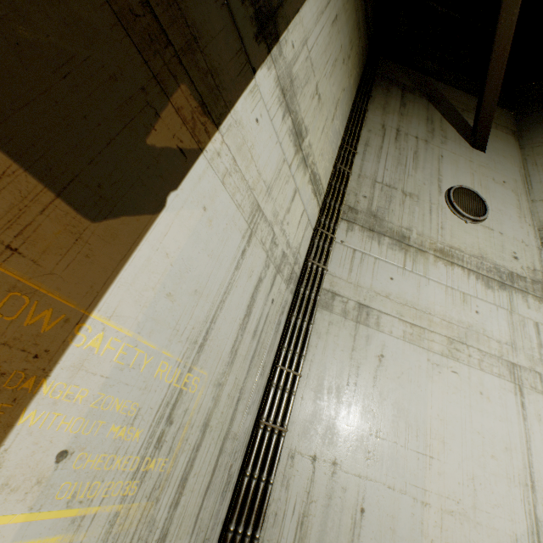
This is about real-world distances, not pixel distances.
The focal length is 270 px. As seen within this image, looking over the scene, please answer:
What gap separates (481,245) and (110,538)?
5.75 metres

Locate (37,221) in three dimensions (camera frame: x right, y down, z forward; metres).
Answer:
(-0.96, -0.21, 1.12)

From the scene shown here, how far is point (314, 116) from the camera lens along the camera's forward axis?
379cm

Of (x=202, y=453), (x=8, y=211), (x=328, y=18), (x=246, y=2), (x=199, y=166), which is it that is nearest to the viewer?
(x=8, y=211)

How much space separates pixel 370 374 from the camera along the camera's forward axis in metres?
3.25

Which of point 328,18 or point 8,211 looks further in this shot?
point 328,18

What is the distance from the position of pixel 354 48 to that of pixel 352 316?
218 inches

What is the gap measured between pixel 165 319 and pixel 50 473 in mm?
839

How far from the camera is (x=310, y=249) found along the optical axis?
12.3 ft

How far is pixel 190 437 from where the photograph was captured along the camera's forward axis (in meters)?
1.96

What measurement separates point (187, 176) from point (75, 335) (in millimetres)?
1134

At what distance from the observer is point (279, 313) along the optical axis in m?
3.14

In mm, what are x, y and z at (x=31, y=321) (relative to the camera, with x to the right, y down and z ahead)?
(-988, 205, 1119)

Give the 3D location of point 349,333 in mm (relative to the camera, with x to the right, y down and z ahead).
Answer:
(992, 777, 3432)

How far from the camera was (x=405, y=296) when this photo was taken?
385 cm

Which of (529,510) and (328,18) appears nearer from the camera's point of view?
(529,510)

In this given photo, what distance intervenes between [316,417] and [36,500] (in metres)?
2.38

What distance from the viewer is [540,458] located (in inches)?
127

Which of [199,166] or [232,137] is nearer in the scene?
[199,166]

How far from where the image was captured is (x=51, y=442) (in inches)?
47.3

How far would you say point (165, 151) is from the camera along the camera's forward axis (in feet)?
5.41

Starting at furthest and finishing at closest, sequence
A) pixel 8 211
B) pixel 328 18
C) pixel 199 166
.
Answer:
pixel 328 18 > pixel 199 166 > pixel 8 211

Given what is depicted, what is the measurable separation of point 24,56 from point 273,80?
225 centimetres
